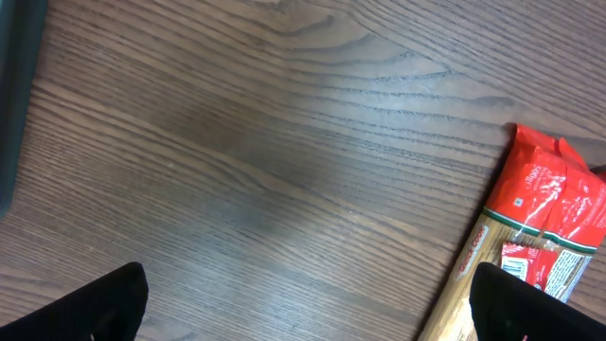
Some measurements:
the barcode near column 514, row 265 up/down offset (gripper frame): 8.2 centimeters down
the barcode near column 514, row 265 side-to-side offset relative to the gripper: 14.9 centimeters right
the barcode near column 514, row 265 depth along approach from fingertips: 9.3 centimeters
